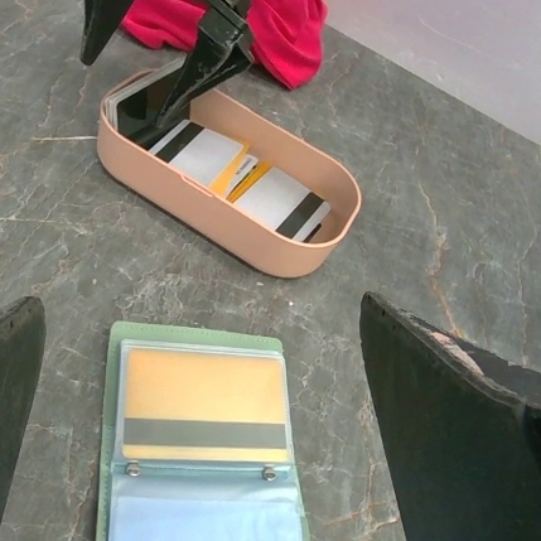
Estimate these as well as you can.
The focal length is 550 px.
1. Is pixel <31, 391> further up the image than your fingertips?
No
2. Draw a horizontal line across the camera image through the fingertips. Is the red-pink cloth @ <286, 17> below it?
No
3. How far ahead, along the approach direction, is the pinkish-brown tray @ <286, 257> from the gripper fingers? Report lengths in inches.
5.2 in
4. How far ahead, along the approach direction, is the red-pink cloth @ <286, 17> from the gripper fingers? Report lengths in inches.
15.2 in
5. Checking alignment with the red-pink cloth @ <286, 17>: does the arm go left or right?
Right
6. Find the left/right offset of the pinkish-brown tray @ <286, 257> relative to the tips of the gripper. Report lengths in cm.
Right by 5.3 cm
